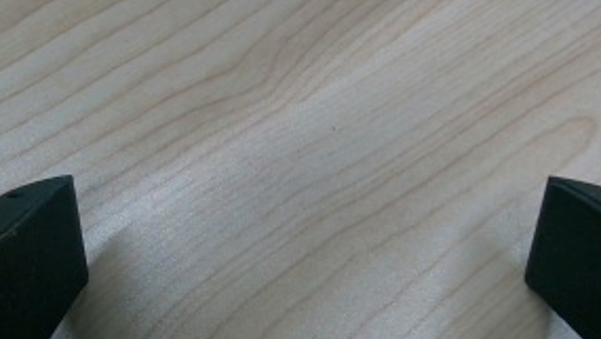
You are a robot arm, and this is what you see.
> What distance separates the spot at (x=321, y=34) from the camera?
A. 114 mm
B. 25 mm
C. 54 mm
A
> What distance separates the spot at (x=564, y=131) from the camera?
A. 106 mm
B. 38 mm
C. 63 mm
A
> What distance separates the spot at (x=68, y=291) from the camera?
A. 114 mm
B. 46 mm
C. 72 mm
C
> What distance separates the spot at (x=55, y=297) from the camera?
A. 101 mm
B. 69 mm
B
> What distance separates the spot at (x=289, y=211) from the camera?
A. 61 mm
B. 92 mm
B
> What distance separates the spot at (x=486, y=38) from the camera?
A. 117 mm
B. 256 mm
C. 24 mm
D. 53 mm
A
